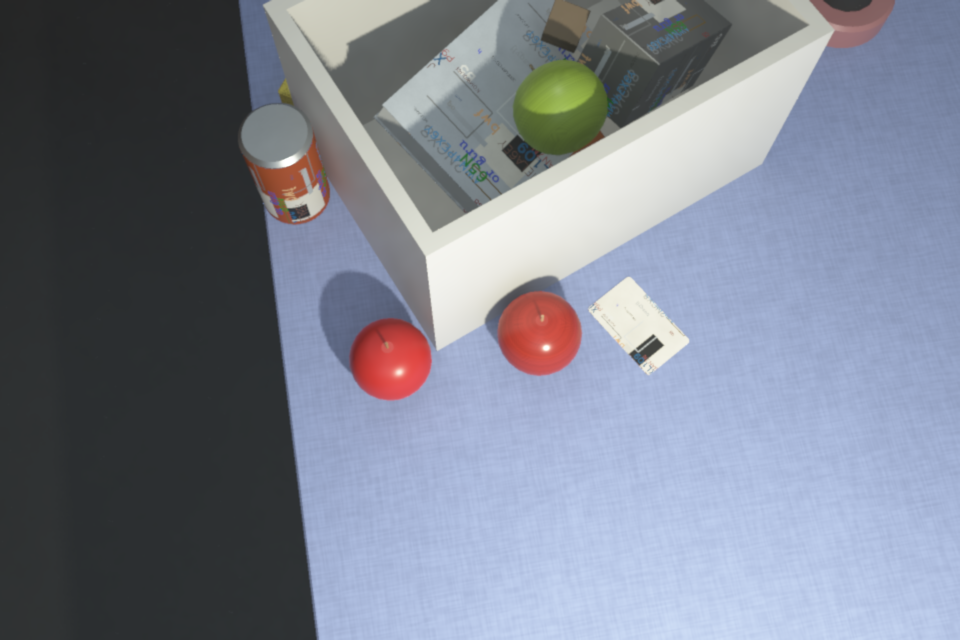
Which is nearer to the camera, would you say: the card at (638, 325) or the box at (651, 52)? Tell me briefly.
Should be the box.
The block at (565, 25) is how far from the box at (651, 52)? Tell me briefly.
Around 8.3 centimetres.
The card at (638, 325) from the can at (285, 162), distance? Answer in a sentence.
I get 35.8 centimetres.
Less than 50 centimetres between the lens and the can at (285, 162)? (yes/no)
no
Tell me the distance from the viewpoint to the block at (565, 25). Answer in a sentence.
The block at (565, 25) sits about 86.6 centimetres away.
What distance separates the point at (70, 128) from the camera? Answer in a sentence.
It's roughly 195.8 centimetres from the lens.
What depth would a depth sensor at the camera report for the point at (602, 11)? Answer in a sentence.
The camera is 107.8 centimetres from the point at (602, 11).
